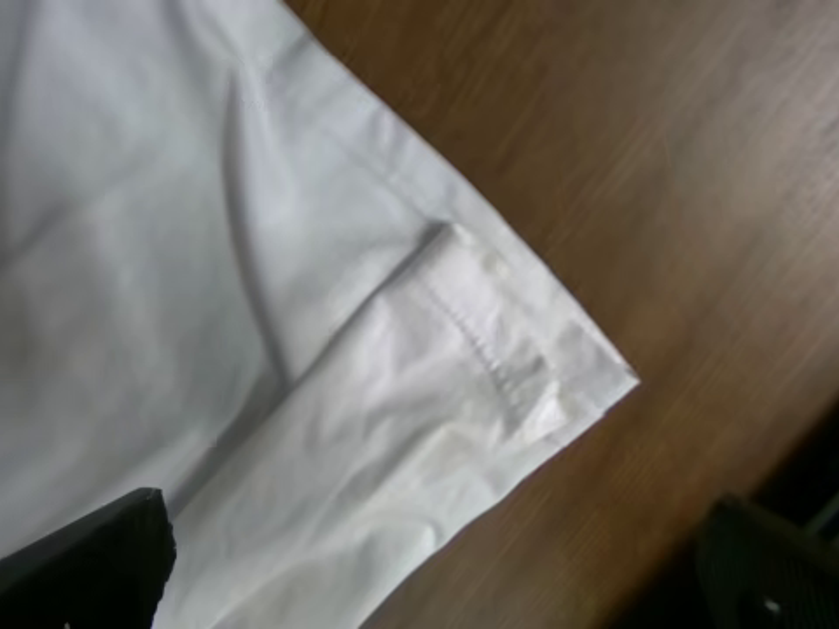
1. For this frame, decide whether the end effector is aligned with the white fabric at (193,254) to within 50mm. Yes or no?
no
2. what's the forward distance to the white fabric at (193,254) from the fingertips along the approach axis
127mm
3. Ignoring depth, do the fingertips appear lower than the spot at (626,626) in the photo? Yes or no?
no
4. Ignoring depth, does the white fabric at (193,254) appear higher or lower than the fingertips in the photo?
higher
